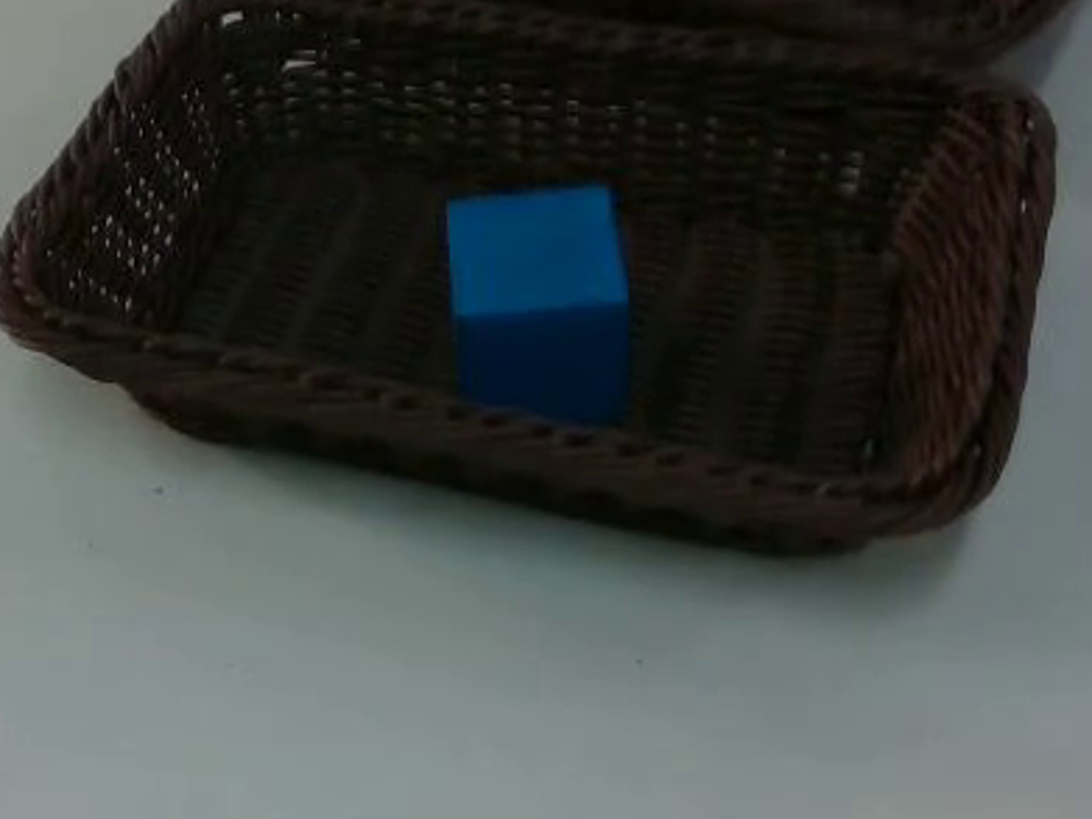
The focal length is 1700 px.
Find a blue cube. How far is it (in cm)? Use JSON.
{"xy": [543, 308], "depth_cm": 48.2}
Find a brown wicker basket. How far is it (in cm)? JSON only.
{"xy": [224, 252], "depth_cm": 58.2}
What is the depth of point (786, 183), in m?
0.562
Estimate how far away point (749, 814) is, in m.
0.443
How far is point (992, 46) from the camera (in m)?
0.549
